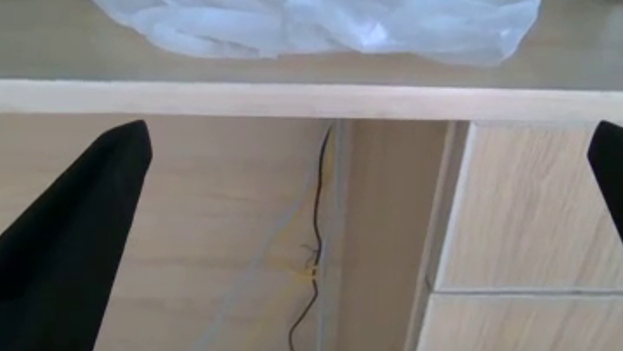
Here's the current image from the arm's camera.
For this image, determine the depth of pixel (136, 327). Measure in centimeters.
about 105.7 centimeters

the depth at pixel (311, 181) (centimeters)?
about 83.8 centimeters

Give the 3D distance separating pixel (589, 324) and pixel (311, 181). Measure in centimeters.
about 51.1 centimeters

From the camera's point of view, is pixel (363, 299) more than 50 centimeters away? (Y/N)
Y

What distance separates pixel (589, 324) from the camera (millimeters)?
about 371 millimeters

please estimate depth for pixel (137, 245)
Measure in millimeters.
about 942 millimeters

